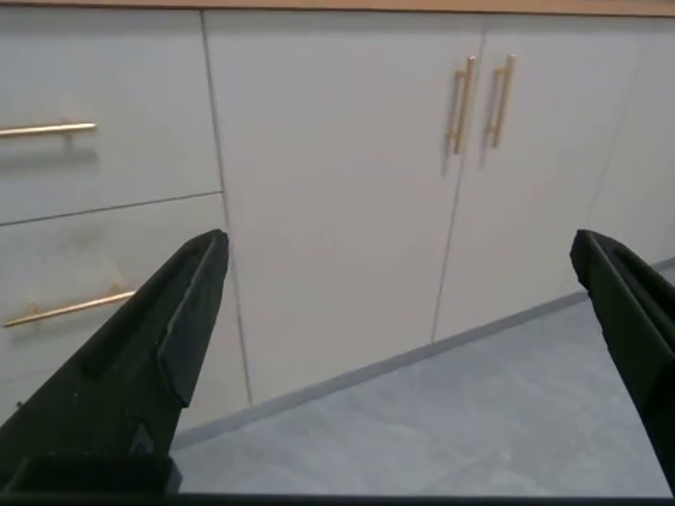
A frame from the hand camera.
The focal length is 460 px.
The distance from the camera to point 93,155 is 22.1 in.
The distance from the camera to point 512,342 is 45.6 in.
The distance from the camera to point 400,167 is 30.8 in.
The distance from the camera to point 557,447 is 36.2 in.
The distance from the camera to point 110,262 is 25.2 in.
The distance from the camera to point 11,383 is 26.5 in.
